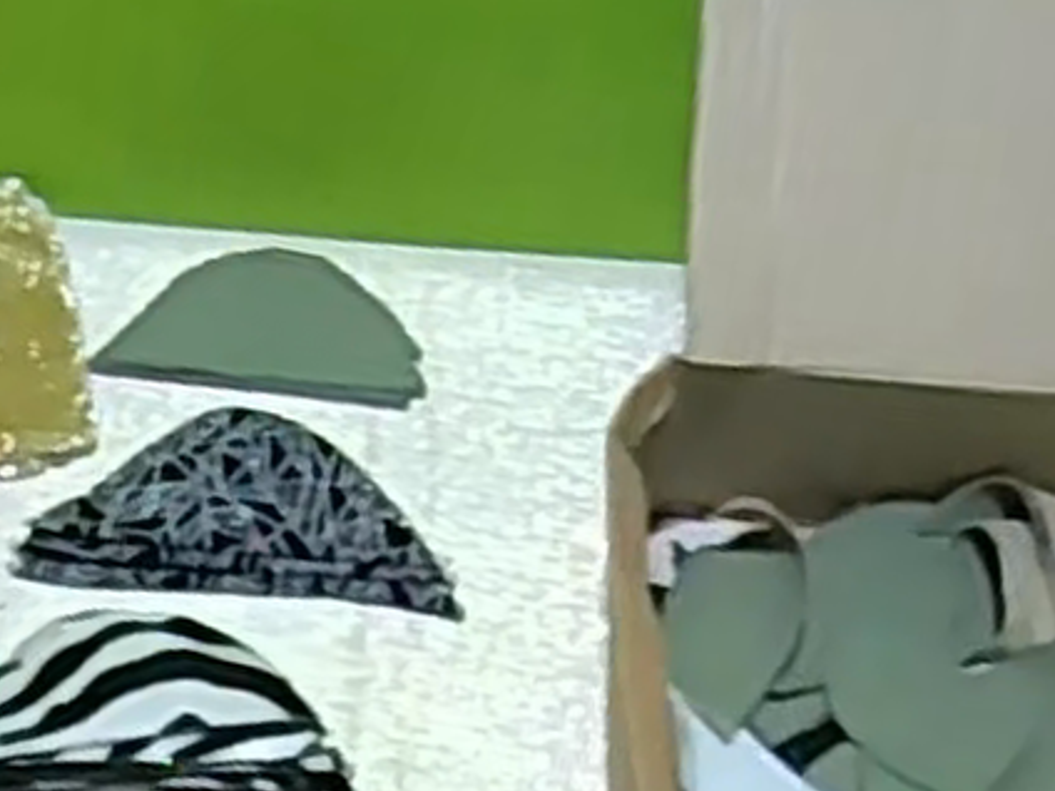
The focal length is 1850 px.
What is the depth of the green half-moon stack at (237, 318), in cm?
70.9
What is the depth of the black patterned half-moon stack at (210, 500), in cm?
65.5
